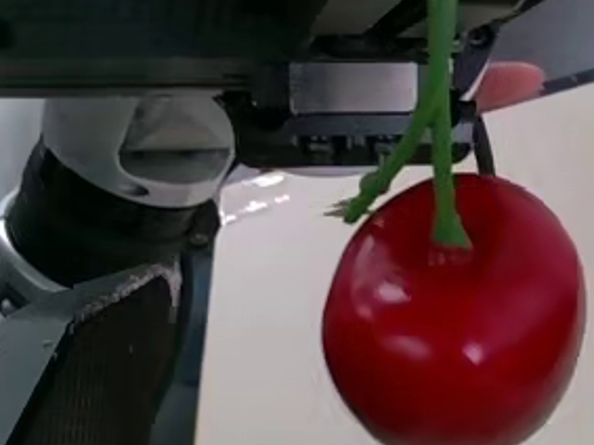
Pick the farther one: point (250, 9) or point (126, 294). point (250, 9)
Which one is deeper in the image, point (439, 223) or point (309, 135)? point (309, 135)
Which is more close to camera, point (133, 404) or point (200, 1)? point (133, 404)
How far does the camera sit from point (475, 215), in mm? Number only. 93
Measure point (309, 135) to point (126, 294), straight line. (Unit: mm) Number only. 37
